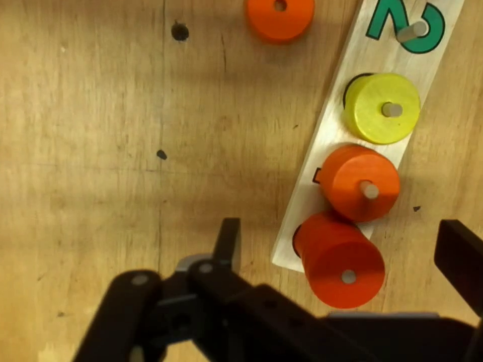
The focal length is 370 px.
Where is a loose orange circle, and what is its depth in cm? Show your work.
Location: (280, 18)
Opposite edges: (247, 22), (311, 22)
Span in pixels = 311 - 247 = 64 px
Physical span ≈ 3.4 cm
Depth = focal length * physical span / span in pixels = 370 * 3.4 / 64 = 19.7 cm
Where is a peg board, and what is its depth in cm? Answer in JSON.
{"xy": [317, 146], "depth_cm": 21.3}
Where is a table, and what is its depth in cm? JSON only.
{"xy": [99, 126], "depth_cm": 21.3}
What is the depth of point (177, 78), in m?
0.210
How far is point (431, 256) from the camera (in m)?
0.247
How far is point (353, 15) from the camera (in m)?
0.210
